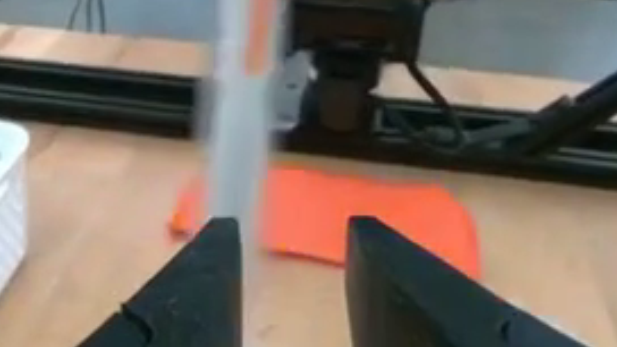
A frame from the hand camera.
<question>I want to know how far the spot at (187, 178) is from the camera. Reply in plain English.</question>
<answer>54.0cm from the camera.</answer>
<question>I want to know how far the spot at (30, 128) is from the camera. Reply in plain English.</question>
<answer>58.1cm from the camera.</answer>
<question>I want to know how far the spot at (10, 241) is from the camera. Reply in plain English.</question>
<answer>42.1cm from the camera.</answer>
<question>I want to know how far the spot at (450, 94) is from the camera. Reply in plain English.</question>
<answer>67.5cm from the camera.</answer>
